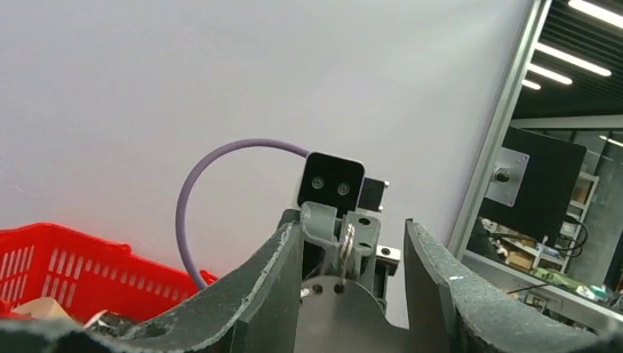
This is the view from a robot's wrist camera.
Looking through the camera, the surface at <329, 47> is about 87.2 centimeters away.
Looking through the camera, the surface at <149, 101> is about 88.0 centimeters away.
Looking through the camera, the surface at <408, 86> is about 88.0 centimeters away.
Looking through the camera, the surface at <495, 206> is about 102.4 centimeters away.
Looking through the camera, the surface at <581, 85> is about 472.1 centimeters away.
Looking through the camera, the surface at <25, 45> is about 86.9 centimeters away.
